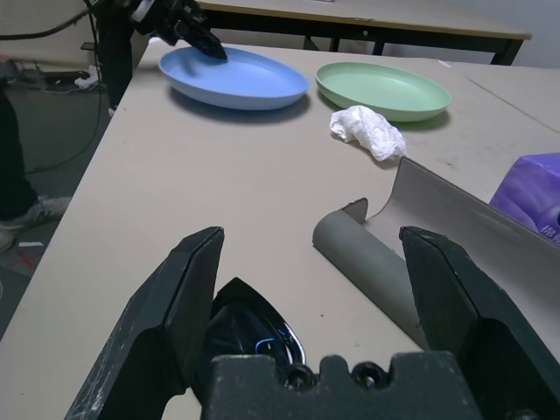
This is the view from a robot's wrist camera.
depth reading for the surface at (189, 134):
13.9in
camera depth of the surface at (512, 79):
27.6in
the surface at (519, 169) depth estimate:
10.5in
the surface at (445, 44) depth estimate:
46.9in
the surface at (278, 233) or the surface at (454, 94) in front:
the surface at (278, 233)
